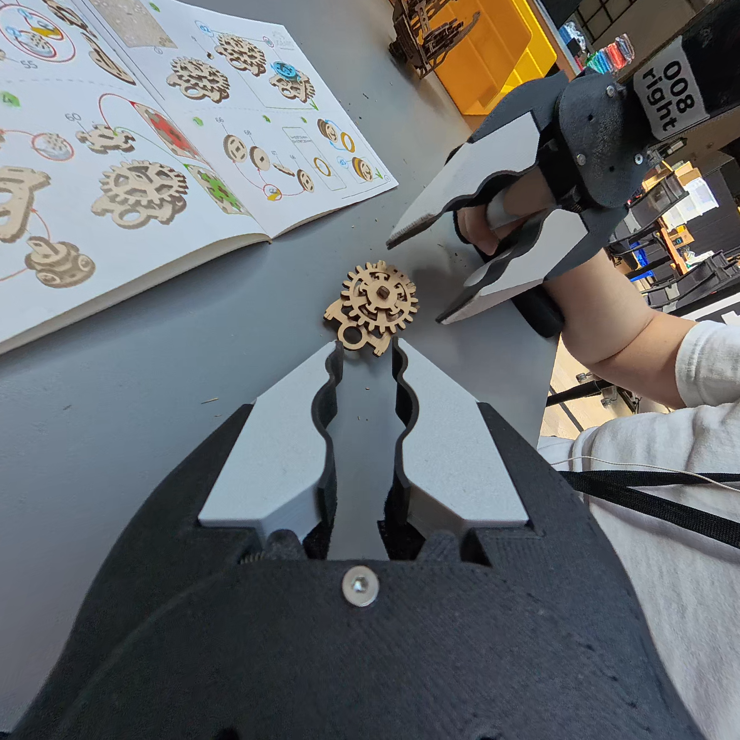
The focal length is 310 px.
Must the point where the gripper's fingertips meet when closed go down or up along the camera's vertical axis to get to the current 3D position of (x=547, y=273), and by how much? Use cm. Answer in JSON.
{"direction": "up", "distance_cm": 4.1}

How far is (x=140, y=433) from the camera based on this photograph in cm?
10.5

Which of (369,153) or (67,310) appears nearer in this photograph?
(67,310)

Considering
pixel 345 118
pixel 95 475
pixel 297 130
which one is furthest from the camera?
pixel 345 118

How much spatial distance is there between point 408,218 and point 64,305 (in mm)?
144

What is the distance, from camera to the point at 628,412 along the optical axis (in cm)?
275.4

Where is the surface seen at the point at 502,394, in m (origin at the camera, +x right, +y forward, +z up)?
(0.110, 0.257, -0.020)

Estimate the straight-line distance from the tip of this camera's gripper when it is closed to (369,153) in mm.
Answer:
192

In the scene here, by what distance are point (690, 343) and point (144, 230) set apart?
1.558 feet

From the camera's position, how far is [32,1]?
11.5 centimetres

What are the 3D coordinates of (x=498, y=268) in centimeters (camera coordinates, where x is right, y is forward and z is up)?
(7.3, 17.8, 5.8)

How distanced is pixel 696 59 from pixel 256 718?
26.8cm

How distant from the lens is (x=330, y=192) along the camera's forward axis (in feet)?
0.674

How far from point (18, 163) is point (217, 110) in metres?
0.106

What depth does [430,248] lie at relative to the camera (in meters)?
0.265

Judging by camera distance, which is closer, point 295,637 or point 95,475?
point 295,637

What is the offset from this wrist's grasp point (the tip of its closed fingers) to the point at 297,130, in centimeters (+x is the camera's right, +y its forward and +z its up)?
(-4.8, 5.5, 14.6)

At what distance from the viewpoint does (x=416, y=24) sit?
33.7 cm

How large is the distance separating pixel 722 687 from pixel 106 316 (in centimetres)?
34.6

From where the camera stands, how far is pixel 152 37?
158 millimetres

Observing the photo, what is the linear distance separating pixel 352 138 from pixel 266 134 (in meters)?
0.088

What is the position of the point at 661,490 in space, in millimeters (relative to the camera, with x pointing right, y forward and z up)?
(231, 247, -96)

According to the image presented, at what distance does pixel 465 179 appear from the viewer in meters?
0.160

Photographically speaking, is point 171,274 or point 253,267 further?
point 253,267

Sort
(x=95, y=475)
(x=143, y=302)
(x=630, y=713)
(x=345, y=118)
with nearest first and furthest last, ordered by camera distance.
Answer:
1. (x=630, y=713)
2. (x=95, y=475)
3. (x=143, y=302)
4. (x=345, y=118)

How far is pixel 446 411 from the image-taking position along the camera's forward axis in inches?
3.59

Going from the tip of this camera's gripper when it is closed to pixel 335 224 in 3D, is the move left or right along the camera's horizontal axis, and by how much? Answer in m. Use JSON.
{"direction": "left", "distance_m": 0.022}
